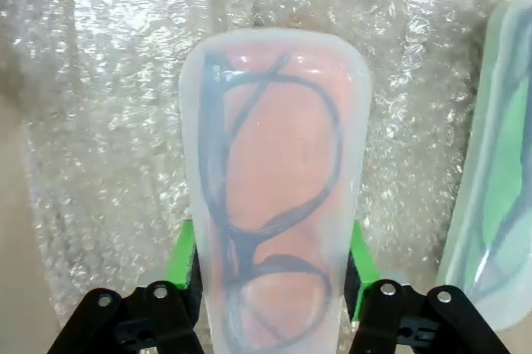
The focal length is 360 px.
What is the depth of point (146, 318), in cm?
8.7
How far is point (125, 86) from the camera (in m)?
0.136
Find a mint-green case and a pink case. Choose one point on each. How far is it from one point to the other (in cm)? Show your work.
Mint-green case: at (527, 150), depth ~ 12.1 cm
Pink case: at (274, 161), depth ~ 11.8 cm
Gap across the image ~ 9.6 cm
Depth gap = 12.1 - 11.8 = 0.3 cm
Distance = sqrt(gap across the image**2 + depth gap**2) = sqrt(9.6**2 + 0.3**2) = 9.6 cm
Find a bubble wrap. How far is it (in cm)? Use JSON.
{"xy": [97, 51], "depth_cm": 13.0}
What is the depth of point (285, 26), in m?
0.126
